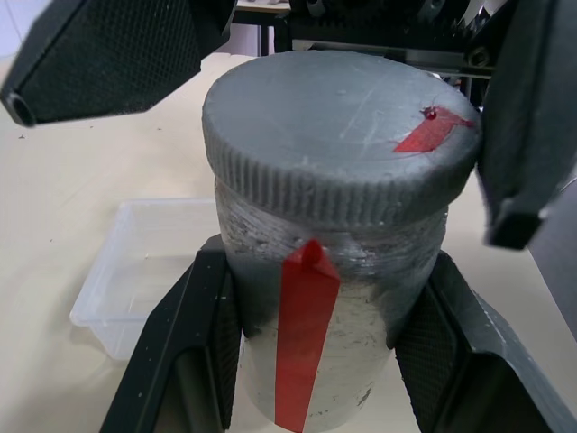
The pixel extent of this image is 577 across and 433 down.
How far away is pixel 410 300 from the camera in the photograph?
69mm

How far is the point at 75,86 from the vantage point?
0.203 ft

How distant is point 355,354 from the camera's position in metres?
0.07

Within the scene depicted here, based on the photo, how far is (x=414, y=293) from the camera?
0.222 ft

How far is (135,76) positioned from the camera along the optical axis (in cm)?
6.9

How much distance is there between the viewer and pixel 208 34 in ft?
0.28

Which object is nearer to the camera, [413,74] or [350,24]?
[413,74]

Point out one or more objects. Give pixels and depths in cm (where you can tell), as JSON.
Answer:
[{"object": "lid", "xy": [338, 135], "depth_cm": 5.6}, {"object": "jar", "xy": [351, 299], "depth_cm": 6.1}, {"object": "box", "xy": [149, 262]}]

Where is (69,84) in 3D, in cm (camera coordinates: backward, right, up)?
(-6.1, -3.8, 2.3)

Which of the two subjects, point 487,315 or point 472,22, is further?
point 472,22

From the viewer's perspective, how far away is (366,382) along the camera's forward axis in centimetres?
8.5

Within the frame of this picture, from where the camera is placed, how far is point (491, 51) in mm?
89

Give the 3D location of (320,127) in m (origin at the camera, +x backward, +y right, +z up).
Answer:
(-0.058, 0.005, 0.015)

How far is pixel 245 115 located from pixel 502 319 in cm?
5.9

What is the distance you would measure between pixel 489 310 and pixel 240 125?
2.19 inches

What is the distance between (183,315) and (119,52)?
0.162 feet
